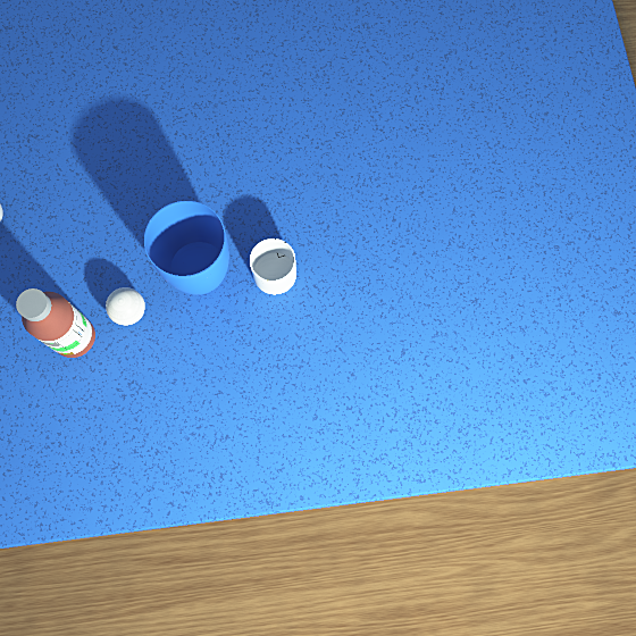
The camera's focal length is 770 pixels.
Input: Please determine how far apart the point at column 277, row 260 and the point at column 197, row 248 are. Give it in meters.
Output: 0.096 m
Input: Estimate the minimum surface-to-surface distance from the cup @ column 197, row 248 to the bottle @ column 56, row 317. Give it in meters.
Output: 0.094 m
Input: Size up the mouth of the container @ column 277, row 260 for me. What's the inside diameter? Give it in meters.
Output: 0.048 m
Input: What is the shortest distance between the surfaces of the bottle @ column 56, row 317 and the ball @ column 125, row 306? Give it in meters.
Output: 0.023 m
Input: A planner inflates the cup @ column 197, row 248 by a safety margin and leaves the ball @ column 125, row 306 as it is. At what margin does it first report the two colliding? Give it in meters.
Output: 0.034 m
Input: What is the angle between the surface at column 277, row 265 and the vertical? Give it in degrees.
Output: 90°
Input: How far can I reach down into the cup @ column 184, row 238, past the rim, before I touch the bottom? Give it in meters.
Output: 0.092 m
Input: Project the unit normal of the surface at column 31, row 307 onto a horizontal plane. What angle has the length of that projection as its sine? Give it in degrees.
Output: 0°
